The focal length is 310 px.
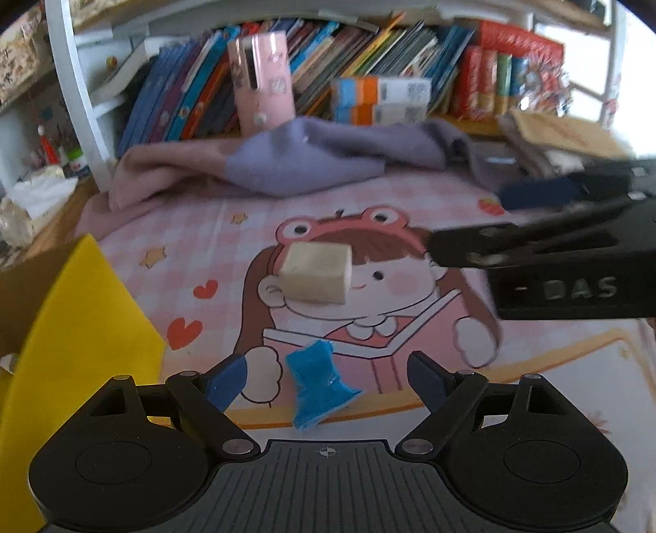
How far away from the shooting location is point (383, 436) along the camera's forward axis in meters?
0.170

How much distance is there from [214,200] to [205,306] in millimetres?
183

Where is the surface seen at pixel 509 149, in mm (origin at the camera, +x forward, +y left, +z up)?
(411, -300, 225)

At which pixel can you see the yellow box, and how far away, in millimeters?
(74, 324), 118 millimeters

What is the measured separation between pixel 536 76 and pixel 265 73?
439 mm

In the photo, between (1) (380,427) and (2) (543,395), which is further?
(1) (380,427)

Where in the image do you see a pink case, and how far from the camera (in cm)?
(263, 86), 33.9 cm

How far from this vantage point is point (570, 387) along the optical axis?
171mm

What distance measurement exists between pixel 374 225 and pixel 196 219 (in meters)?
0.215

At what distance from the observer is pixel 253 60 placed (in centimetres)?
30.5

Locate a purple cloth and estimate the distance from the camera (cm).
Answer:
(312, 164), 34.0 cm

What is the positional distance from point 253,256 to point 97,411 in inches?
9.22

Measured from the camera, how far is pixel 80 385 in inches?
4.48

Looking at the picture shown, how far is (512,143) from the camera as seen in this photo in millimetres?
382

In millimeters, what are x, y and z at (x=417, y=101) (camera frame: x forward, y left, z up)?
(393, -135, 279)

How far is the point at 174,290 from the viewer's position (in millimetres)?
267

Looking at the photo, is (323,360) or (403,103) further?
(403,103)

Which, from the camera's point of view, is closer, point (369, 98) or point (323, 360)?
point (323, 360)

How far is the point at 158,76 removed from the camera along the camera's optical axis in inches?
14.39

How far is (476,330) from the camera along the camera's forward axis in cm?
21.7

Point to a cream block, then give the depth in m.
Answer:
[316, 273], 0.232 m
